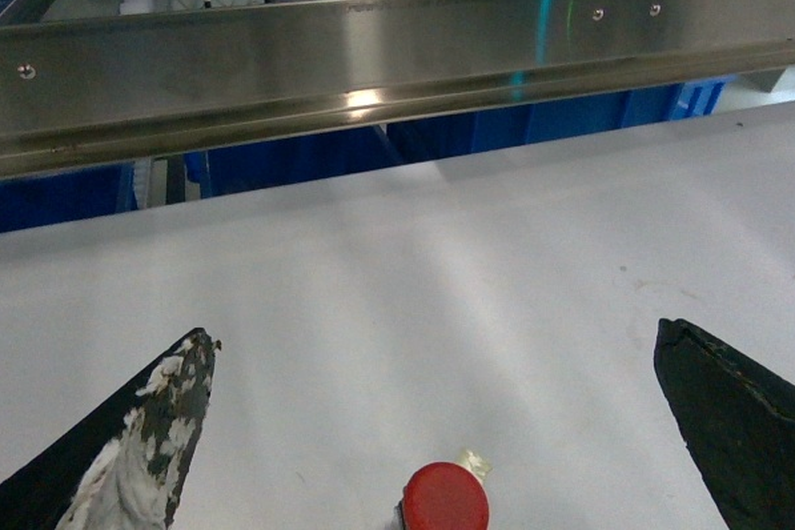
Report the horizontal and vertical correction that brings the gripper in line with the red cap.
1.5 centimetres right and 15.2 centimetres down
Depth reading at the red cap?
around 23.2 centimetres
